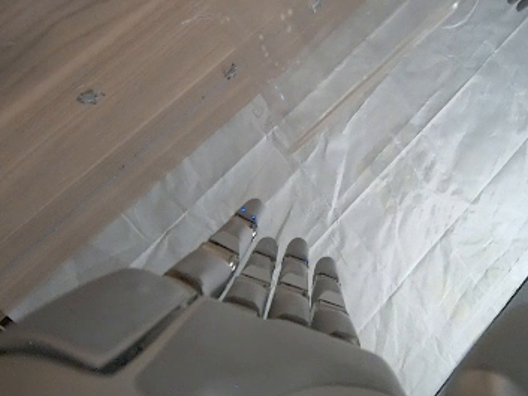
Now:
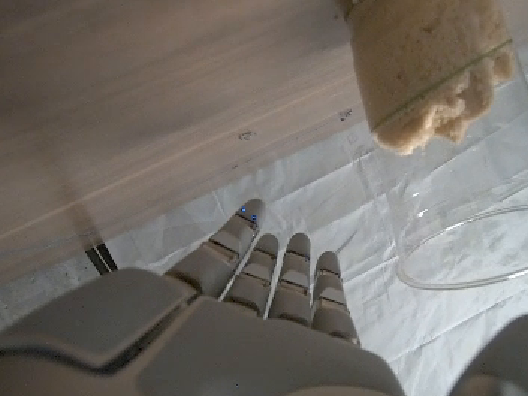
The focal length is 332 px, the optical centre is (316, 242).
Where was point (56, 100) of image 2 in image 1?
out of view
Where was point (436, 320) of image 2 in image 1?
[396, 267]
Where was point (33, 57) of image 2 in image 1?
out of view
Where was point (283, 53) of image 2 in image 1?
out of view
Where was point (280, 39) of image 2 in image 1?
out of view
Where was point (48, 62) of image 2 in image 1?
out of view
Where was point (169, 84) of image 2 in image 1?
out of view
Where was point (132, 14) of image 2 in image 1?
out of view
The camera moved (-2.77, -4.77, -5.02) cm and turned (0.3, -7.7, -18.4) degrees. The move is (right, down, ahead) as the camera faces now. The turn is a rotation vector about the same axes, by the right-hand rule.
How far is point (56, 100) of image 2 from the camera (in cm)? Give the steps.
Same point in image 1: out of view, so can't triangulate
Depth ≈ 11.2 cm
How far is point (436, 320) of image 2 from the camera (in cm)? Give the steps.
Same point in image 1: (396, 267)
Lens distortion: small, but non-square pixels can throw off triangulation
Depth ≈ 88.5 cm
